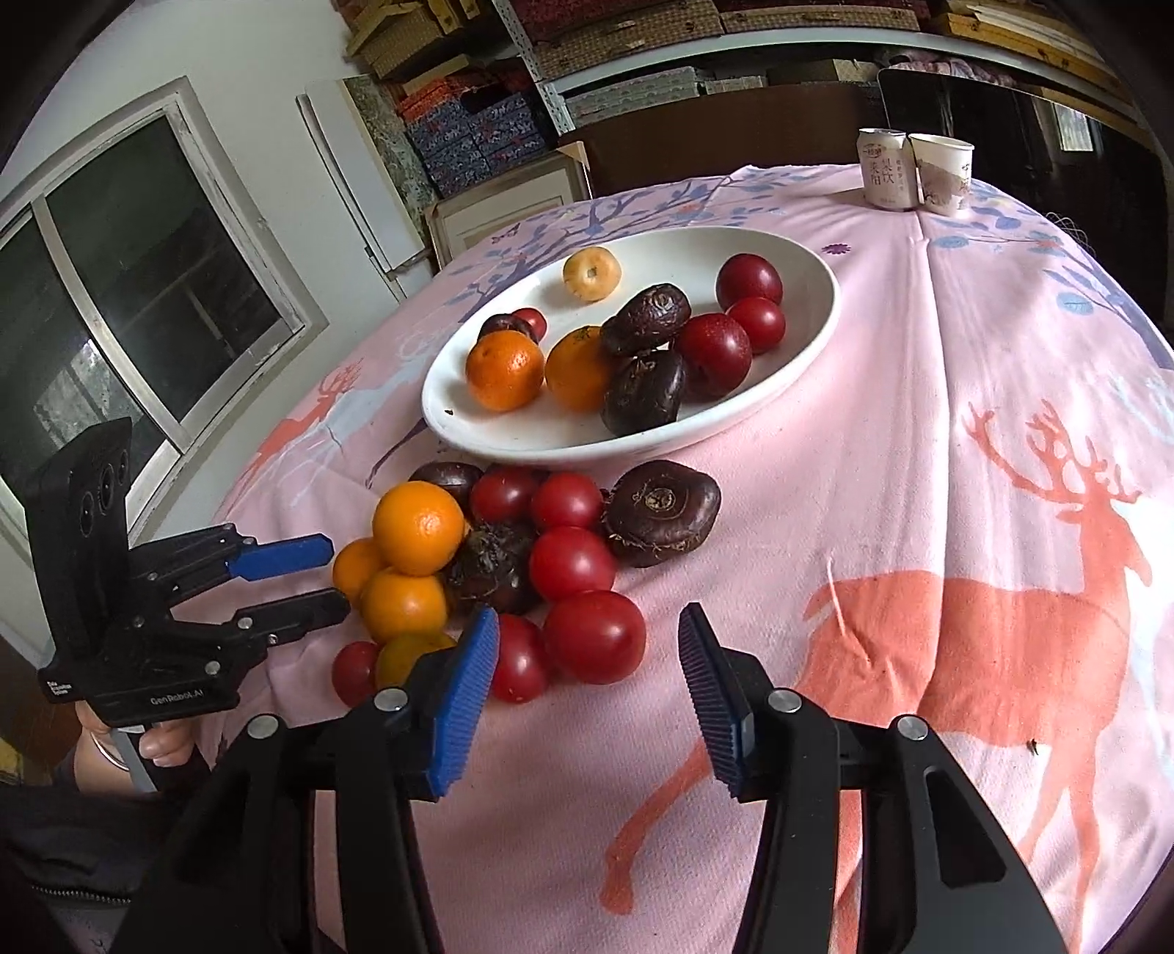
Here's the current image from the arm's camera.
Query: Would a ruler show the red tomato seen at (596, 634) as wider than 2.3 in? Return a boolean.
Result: False
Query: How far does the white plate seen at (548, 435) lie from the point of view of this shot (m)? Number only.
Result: 0.233
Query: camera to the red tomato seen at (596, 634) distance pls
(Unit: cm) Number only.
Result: 13.0
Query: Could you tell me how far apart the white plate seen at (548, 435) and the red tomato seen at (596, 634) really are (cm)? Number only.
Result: 12.9
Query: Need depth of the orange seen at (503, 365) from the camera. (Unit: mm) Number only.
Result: 234
